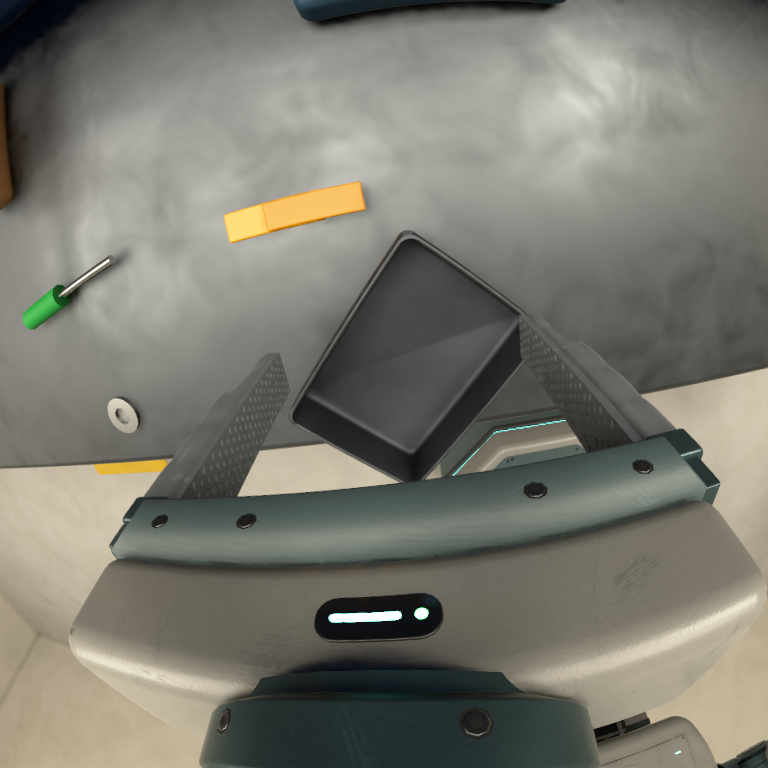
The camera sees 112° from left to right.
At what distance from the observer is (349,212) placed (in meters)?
0.24

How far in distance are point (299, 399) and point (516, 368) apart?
144mm

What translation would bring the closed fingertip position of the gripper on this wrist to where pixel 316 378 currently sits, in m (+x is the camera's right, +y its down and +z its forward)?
(-0.060, 0.012, 0.088)

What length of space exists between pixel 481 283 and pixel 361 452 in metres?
0.15

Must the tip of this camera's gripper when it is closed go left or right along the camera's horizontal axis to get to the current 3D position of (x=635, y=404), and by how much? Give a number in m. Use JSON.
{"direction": "right", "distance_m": 0.068}

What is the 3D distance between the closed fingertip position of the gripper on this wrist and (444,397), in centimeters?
10.3

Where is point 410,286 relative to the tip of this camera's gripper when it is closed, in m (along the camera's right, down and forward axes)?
(0.010, -0.051, 0.057)

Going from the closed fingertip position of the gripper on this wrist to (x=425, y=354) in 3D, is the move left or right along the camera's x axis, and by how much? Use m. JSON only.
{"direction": "right", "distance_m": 0.022}

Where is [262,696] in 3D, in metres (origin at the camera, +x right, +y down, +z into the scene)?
(-0.016, 0.040, 0.038)

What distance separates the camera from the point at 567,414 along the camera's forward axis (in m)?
0.14

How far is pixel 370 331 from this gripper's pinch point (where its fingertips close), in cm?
7.7

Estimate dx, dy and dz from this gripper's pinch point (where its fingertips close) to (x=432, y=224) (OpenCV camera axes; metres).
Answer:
(0.024, -0.091, 0.042)

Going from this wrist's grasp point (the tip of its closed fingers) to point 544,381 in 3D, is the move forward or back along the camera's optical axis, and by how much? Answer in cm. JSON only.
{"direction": "back", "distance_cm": 4.0}

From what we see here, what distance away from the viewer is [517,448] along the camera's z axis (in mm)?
970

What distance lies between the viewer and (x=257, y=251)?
260 millimetres

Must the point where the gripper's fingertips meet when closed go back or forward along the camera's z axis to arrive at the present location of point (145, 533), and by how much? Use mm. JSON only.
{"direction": "back", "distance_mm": 133}

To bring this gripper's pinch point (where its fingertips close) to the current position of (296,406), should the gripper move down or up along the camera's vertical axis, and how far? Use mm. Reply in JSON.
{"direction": "down", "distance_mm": 31}

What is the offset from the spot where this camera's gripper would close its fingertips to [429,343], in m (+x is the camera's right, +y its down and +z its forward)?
(0.024, -0.013, 0.074)

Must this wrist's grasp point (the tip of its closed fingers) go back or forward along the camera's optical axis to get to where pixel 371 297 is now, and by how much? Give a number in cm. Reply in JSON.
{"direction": "forward", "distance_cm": 6.1}

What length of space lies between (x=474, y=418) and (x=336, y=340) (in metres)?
0.10
